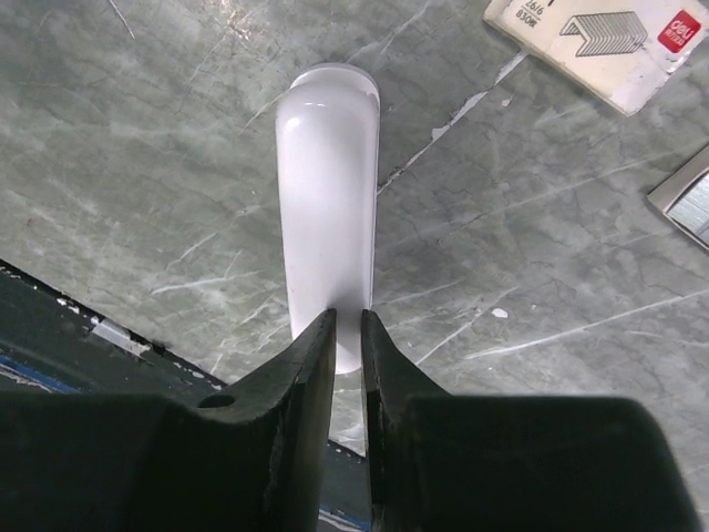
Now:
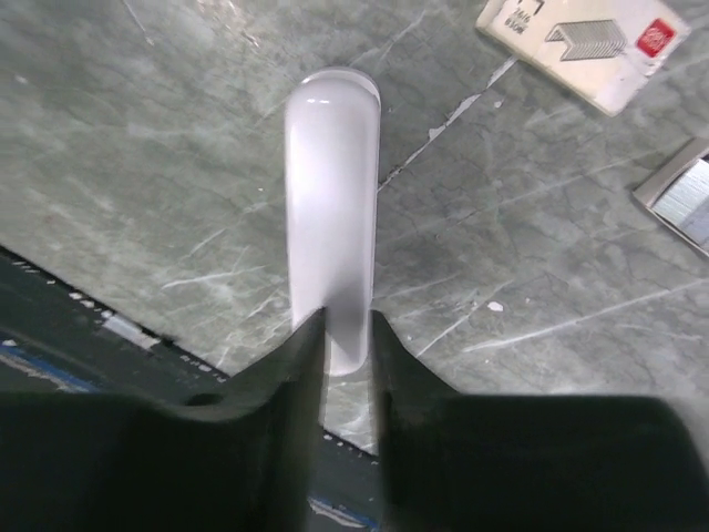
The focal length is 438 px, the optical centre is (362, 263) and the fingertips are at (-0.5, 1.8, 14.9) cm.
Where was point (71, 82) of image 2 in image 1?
[48, 78]
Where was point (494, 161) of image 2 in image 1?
[501, 162]
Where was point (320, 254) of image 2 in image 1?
[317, 260]
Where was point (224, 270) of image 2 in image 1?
[216, 276]
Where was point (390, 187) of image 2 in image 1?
[390, 190]
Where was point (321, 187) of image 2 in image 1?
[317, 193]
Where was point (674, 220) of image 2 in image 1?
[690, 225]
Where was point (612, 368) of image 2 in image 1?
[619, 375]
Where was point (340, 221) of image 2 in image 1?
[337, 227]
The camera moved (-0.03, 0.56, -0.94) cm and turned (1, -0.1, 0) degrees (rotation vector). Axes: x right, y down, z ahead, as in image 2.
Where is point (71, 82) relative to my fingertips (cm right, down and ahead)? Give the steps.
Match in image 1: (48, 78)
Lens distortion: small
With the camera's turn undone = (48, 78) rotated by (-1, 0.1, 0) degrees = (51, 87)
Shift in x = 51 - 71 = -20 px
Pixels from centre = 51 - 362 = -311 px
Depth = (focal length * move right - pixels from centre * move ahead) / shift = (438 * (-0.03) - (-311) * (-0.94)) / (-20) = (-13.14 - 292.34) / (-20) = -305.48 / (-20) = 15.3 cm
Right of the camera ~ -10.4 cm
Down from the camera ~ -6.4 cm
Offset = (right, down, depth) - fingertips = (-10.4, -6.4, 15.3) - (-0.5, 1.8, 14.9) = (-9.9, -8.2, 0.4) cm
Would the fingertips close on that exact spot? no
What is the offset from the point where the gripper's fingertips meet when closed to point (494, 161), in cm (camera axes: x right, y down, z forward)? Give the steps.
Match in image 1: (501, 162)
Lens distortion: small
With the camera's turn undone = (501, 162) rotated by (-1, 0.1, 0) degrees = (501, 170)
Shift in y = 170 - 161 = 9 px, too small to triangulate
Depth by eye ~ 17.0 cm
Right of the camera = (x - centre x) * depth / focal length = (494 - 362) * 17.0 / 438 = 5.1 cm
Down from the camera = (y - centre y) * depth / focal length = (161 - 263) * 17.0 / 438 = -4.0 cm
Offset = (right, down, depth) - fingertips = (5.1, -4.0, 17.0) - (-0.5, 1.8, 14.9) = (5.6, -5.8, 2.1) cm
Would the fingertips close on that exact spot? no
